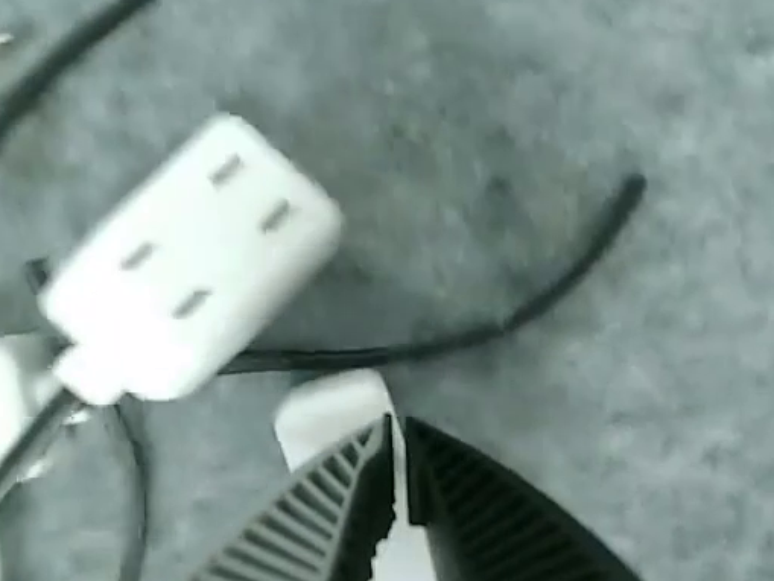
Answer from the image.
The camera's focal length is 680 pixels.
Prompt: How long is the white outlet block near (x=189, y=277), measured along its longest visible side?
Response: 5.3 centimetres

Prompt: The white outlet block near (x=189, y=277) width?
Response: 3.0 centimetres

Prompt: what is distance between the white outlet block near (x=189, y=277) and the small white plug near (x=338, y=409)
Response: 3.6 centimetres

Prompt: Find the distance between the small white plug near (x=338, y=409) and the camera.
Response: 12.9 centimetres

